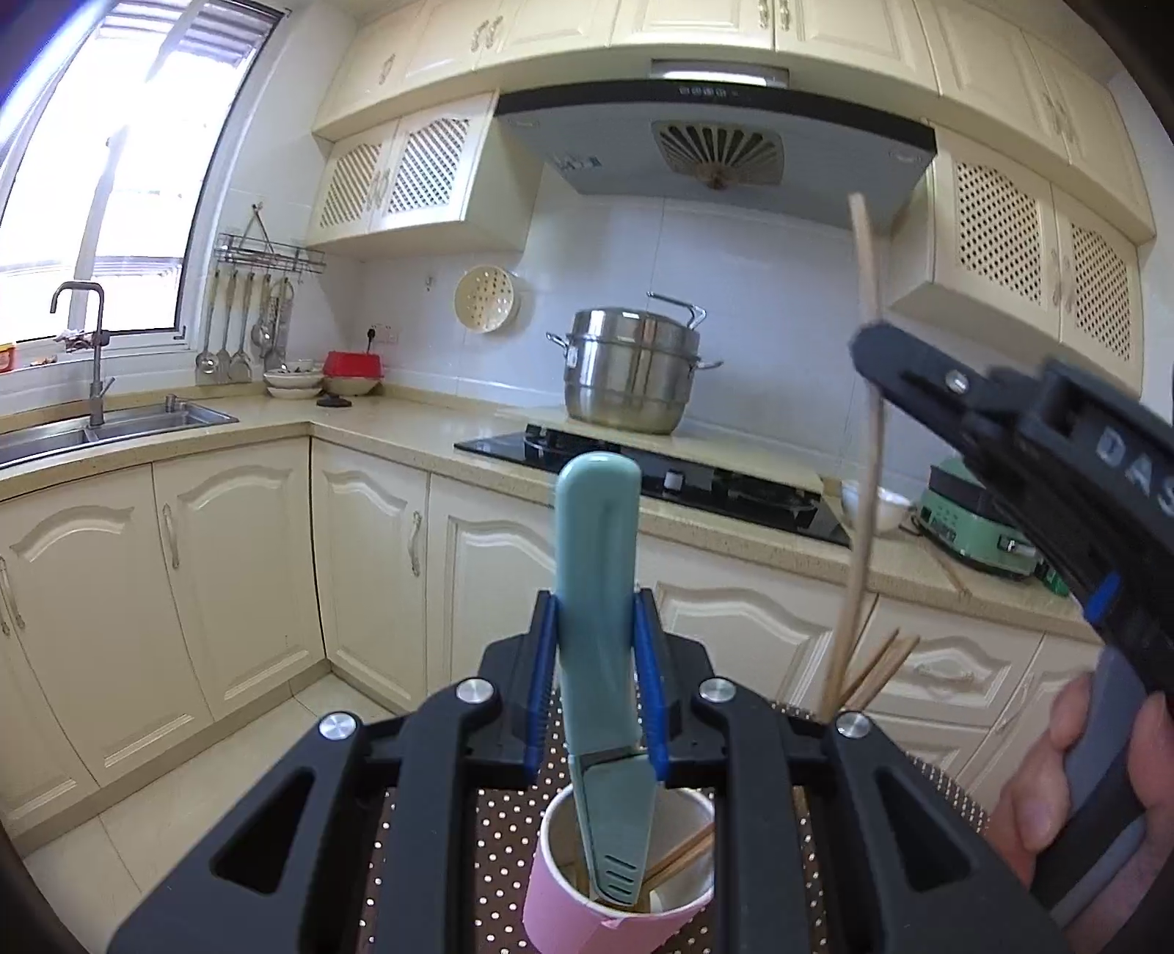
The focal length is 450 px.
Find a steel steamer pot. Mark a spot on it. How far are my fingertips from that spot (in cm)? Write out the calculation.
Where the fingertips would meet: at (589, 607), depth ≈ 13.1 cm
Steel steamer pot: at (632, 371), depth ≈ 89.8 cm
Forward = object depth - fingertip depth = 89.8 - 13.1 = 76.7 cm
Right of the fingertips ≈ 8.5 cm
Down from the fingertips ≈ -27.7 cm
Distance = √(forward² + right² + down²) = √(76.7² + 8.5² + (-27.7)²) = 82.0 cm
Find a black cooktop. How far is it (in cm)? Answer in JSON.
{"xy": [661, 470], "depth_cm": 90.9}
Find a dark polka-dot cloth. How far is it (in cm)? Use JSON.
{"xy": [507, 830], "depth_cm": 23.4}
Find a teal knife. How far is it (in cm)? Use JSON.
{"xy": [599, 588], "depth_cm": 12.0}
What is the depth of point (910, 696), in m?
0.605
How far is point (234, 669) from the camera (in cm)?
85.6
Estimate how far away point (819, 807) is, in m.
0.064
